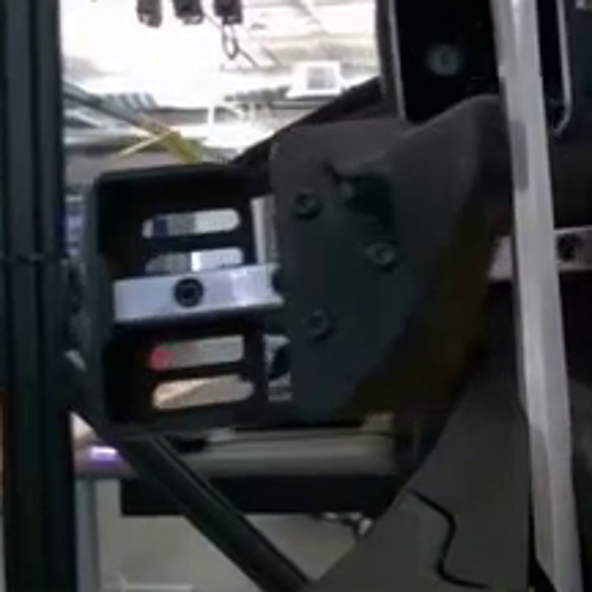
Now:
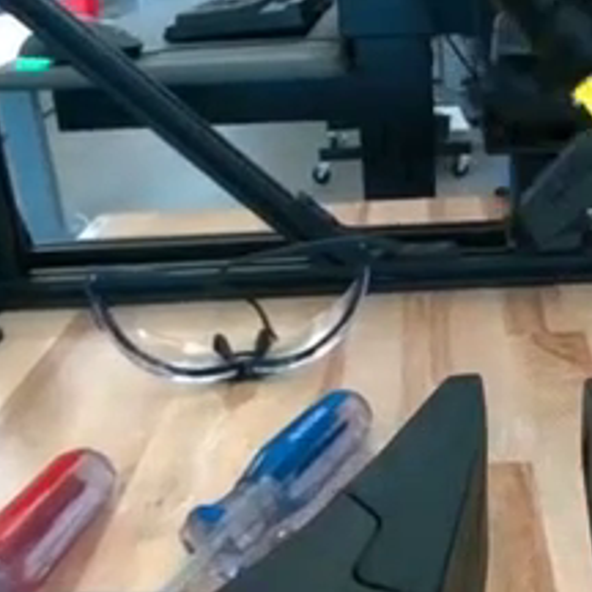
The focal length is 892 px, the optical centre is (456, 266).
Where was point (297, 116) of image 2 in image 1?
[336, 508]
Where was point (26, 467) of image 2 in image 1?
out of view
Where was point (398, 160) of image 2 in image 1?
hidden
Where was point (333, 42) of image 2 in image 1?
[385, 437]
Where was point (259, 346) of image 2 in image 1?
out of view
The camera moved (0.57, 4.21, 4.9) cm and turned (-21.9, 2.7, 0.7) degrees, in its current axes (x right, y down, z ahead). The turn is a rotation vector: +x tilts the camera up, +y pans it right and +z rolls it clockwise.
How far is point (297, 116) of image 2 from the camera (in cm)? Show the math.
Same point in image 1: (336, 508)
Lens distortion: small
Corrected for the turn = (336, 508) rotated by (21.9, -2.7, -0.7) degrees = (297, 163)
Parallax in y = 163 - 116 = 47 px
Pixels from centre = 163 - 266 = -103 px
Depth = (focal length · move down - pixels from centre · move ahead) / parallax = (892 · 4.21 - (-103) · 4.9) / 47 = (3755.32 - (-504.7)) / 47 = 4260.02 / 47 = 90.6 cm
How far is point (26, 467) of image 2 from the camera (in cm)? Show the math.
Same point in image 1: out of view, so can't triangulate
Depth ≈ 40.6 cm
